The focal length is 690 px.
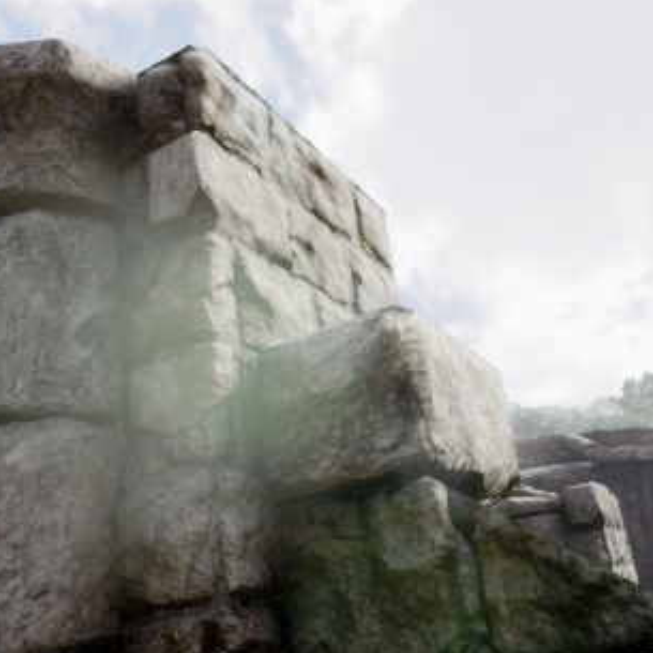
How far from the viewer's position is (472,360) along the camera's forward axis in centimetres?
211

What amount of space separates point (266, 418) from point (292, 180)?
3.21 feet

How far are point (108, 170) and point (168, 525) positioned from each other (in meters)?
1.12

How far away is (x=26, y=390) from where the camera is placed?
5.97 feet

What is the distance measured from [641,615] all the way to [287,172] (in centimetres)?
179

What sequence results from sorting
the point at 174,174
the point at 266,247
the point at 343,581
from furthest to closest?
the point at 266,247, the point at 174,174, the point at 343,581

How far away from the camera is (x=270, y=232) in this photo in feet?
7.27

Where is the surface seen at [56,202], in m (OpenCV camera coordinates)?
(-0.78, -0.36, 2.07)

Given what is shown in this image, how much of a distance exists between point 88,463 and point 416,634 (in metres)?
0.93

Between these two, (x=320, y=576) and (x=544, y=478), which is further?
(x=544, y=478)

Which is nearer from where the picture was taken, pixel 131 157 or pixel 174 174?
pixel 174 174

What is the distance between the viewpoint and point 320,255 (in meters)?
2.50

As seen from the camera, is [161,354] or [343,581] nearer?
[343,581]

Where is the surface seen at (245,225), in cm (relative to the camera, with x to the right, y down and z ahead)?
(-24, -30, 209)

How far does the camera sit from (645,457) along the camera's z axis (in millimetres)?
14978

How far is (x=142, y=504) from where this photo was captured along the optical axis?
5.85ft

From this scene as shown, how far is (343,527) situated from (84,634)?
2.14 ft

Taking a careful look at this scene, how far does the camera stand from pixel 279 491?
1.82m

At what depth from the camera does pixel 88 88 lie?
7.14 feet

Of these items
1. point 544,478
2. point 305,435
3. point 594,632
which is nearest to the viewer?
point 594,632

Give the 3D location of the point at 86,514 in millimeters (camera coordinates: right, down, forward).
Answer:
(-595, 472, 1765)

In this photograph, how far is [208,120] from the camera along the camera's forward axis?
2128mm

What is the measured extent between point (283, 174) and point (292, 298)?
492mm
